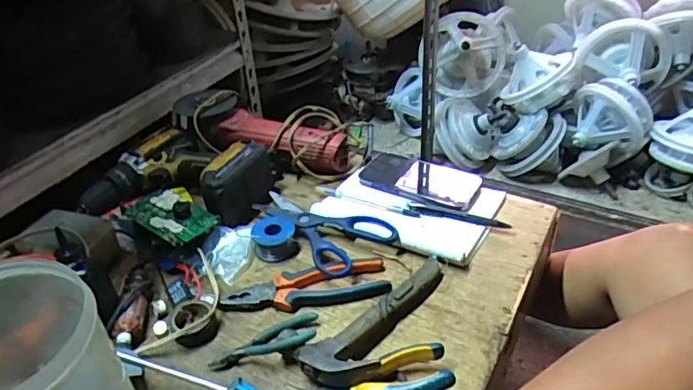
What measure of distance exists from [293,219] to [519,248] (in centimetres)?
28.3

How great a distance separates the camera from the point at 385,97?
1178 mm

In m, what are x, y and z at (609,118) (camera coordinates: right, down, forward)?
(0.468, -0.136, 0.933)

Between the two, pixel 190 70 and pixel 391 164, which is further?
pixel 190 70

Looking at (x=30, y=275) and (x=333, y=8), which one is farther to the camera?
(x=333, y=8)

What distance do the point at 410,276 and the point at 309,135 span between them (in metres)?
0.272

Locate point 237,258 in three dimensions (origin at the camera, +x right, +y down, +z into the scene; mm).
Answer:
(-134, 77, 643)

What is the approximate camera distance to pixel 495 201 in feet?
2.396

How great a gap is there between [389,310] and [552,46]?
0.798 meters

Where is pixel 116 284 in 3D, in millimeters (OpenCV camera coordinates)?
(-276, 108, 631)

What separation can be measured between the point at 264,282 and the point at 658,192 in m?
0.761

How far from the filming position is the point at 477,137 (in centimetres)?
100.6

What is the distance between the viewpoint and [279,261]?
647 millimetres

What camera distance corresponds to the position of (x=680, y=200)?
937 mm

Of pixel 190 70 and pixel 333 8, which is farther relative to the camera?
pixel 333 8

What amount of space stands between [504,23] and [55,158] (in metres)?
0.889

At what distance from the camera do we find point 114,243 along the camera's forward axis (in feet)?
2.156

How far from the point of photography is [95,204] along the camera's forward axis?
0.715 meters

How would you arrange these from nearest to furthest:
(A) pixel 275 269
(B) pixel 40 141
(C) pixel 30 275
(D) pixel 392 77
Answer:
(C) pixel 30 275, (A) pixel 275 269, (B) pixel 40 141, (D) pixel 392 77

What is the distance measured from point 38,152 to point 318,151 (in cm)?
37.2

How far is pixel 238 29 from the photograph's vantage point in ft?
3.258

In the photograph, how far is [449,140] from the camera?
3.241 feet

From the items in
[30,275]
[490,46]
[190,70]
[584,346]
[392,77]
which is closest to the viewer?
[584,346]
